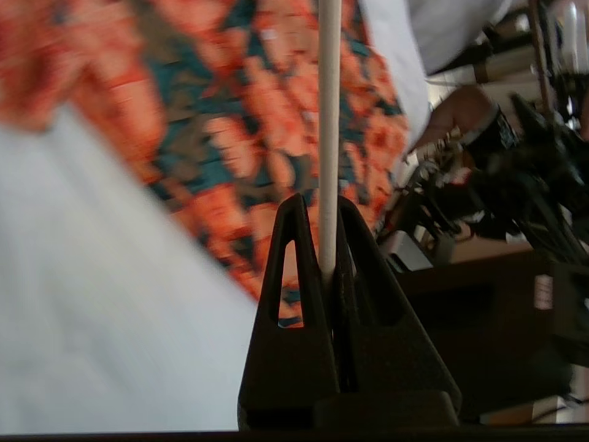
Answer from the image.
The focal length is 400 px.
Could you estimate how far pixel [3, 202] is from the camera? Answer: 9.3 in.
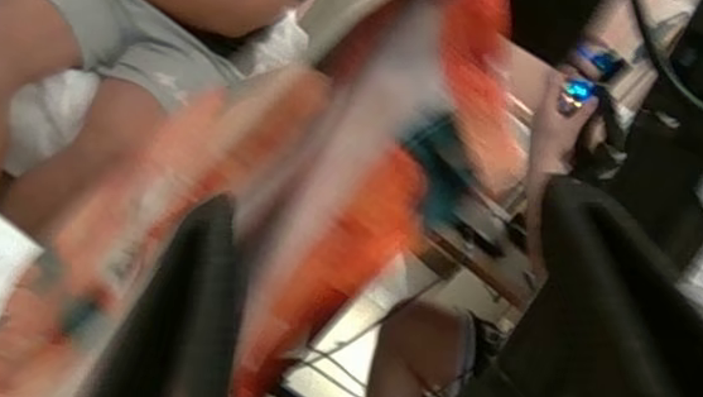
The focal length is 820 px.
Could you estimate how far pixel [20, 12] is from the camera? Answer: 49.2 in.
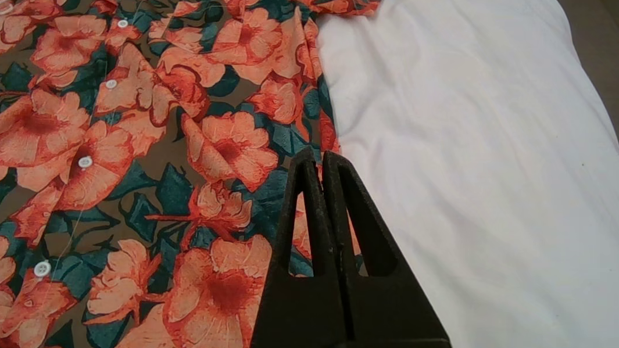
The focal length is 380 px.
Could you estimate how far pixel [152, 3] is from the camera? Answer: 18.7 in.
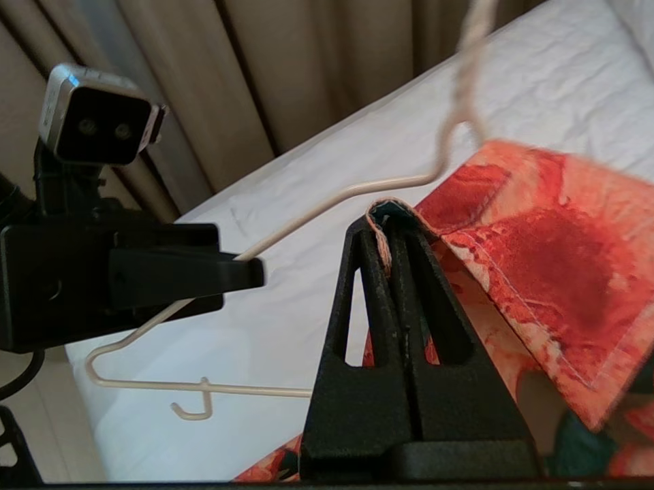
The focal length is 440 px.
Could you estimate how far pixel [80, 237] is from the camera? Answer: 8.2 in.
